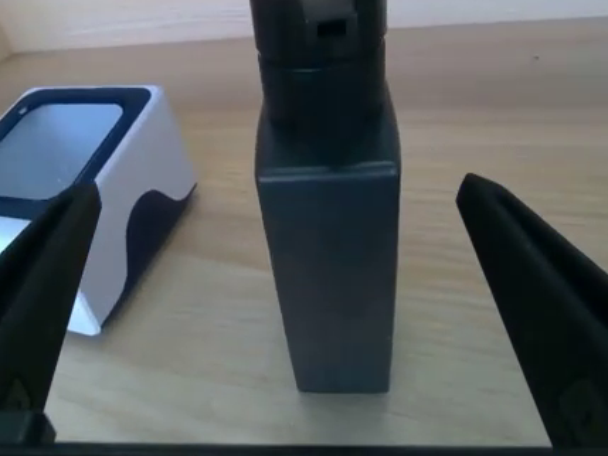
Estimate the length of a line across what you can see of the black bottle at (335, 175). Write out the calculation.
Physical size ≈ 3.0 cm
Opposite edges: (255, 178), (400, 173)
Apparent size = √((400 - 255)² + (178 - 173)²) = 145 px
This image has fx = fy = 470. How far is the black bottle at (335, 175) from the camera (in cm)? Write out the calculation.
Depth = focal length · physical size / apparent size = 470 · 3.0 / 145 = 9.7 cm
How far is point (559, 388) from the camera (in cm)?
8.2
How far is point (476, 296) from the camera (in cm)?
19.4
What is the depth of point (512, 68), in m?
0.318
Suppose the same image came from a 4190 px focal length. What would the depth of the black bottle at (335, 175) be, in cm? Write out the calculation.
Depth = focal length · physical size / apparent size = 4190 · 3.0 / 145 = 86.7 cm
